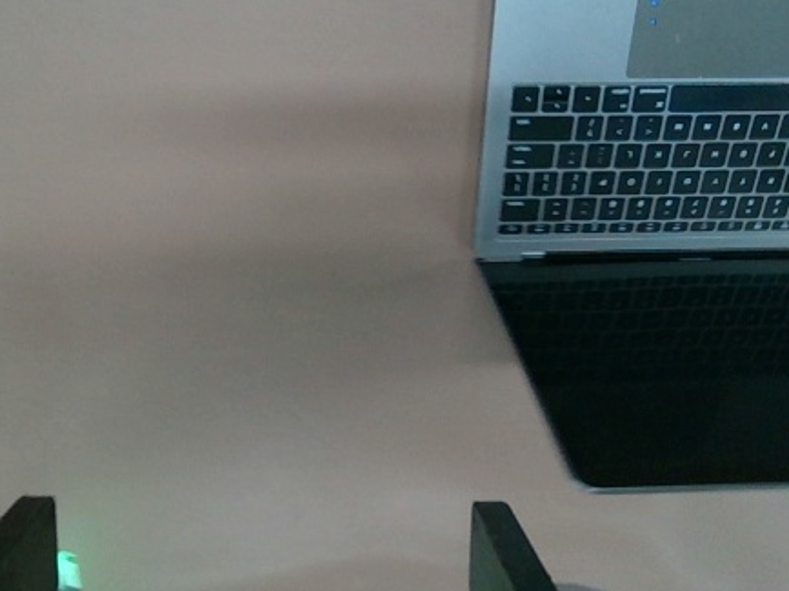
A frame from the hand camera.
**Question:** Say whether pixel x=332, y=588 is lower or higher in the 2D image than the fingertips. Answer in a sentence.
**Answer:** Pixel x=332, y=588 is lower in the 2D image.

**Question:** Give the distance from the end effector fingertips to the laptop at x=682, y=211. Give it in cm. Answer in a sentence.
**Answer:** The laptop at x=682, y=211 lies roughly 41.0 cm from the fingertips.

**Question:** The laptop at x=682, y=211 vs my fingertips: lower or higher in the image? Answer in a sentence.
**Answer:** In the image, the laptop at x=682, y=211 appears higher than the fingertips.

